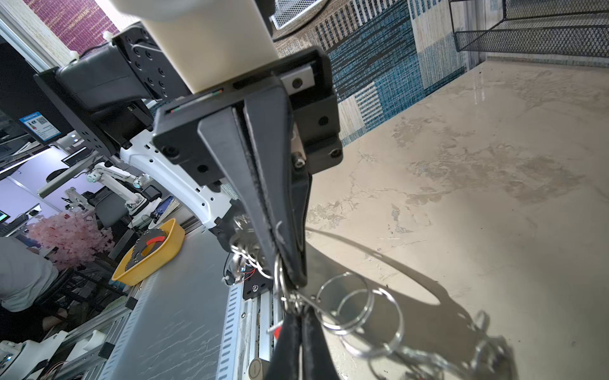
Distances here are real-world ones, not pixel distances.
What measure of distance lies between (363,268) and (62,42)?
845 millimetres

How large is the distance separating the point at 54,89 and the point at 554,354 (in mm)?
631

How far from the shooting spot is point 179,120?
107 mm

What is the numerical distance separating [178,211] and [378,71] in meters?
0.865

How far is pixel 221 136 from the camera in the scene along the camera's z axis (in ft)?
0.323

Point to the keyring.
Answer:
(400, 326)

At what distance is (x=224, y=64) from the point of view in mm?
109

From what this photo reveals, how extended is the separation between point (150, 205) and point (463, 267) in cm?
142.2

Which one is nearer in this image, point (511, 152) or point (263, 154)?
point (263, 154)

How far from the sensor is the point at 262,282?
17.54 inches

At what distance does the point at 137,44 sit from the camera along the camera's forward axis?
192 mm

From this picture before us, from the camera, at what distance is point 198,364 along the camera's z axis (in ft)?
1.309

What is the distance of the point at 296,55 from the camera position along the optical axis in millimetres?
117

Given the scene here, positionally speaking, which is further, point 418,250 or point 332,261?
point 332,261

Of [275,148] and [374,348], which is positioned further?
[374,348]

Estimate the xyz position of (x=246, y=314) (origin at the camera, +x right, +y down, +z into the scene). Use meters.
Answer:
(-0.108, 0.235, 0.420)

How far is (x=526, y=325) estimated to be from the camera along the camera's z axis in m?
0.226

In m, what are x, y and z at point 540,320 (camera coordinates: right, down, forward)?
(0.249, 0.130, 0.223)
